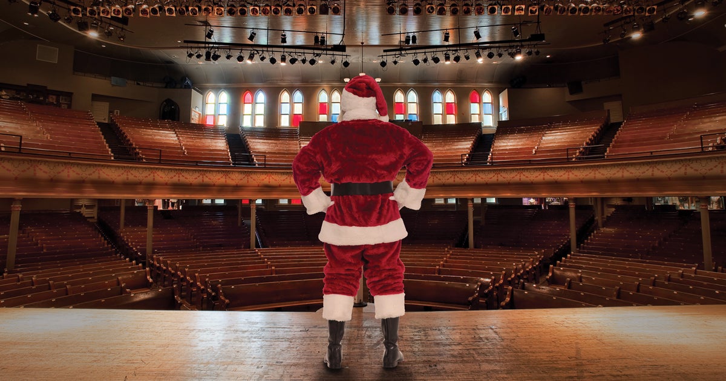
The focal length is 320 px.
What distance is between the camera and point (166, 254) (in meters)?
9.78

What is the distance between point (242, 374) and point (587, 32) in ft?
54.2

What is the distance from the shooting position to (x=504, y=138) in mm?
14656

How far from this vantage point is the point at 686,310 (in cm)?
279

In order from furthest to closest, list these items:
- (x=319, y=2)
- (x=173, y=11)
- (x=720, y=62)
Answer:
(x=720, y=62)
(x=319, y=2)
(x=173, y=11)

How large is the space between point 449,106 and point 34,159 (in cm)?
1672

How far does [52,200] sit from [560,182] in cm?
1952

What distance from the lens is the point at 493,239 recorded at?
13023 millimetres

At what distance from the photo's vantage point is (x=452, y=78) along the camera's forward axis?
1764 centimetres

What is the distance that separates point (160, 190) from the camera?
9992 millimetres

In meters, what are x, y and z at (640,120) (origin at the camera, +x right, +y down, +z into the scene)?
(10.65, -2.68, 12.41)

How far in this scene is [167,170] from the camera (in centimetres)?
1005

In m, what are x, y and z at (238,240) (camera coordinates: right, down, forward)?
(-5.02, 2.04, 13.08)

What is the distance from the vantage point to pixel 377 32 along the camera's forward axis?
1310cm

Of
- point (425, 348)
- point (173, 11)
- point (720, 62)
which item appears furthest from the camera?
point (720, 62)

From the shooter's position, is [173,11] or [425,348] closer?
[425,348]

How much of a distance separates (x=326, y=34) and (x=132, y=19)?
7113 mm

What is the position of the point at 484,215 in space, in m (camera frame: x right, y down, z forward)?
(6.00, 1.24, 15.94)

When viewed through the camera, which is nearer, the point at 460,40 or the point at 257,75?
the point at 460,40

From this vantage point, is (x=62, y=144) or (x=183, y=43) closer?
(x=62, y=144)

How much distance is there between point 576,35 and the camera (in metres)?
13.3

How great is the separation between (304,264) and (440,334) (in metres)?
6.76

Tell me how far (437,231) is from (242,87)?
1269 centimetres
